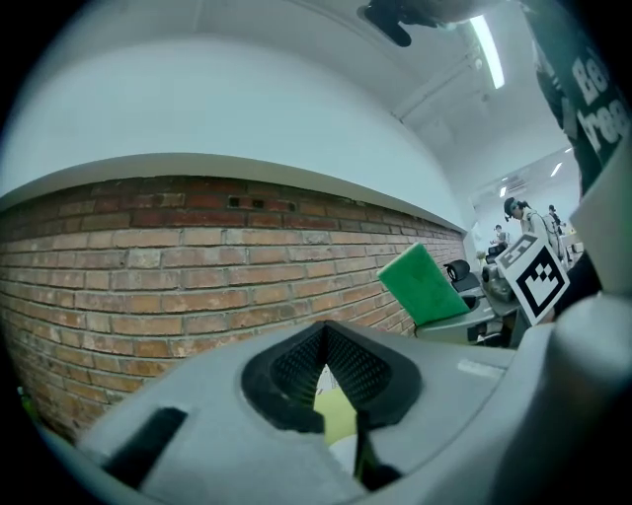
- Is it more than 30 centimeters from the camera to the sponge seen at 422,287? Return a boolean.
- False
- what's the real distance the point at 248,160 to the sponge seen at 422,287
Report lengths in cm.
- Roughly 45.6 centimeters
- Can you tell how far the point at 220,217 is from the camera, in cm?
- Roughly 39.0 centimeters
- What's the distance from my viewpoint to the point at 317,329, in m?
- Roughly 0.096 meters
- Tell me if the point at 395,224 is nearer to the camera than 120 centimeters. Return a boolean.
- True
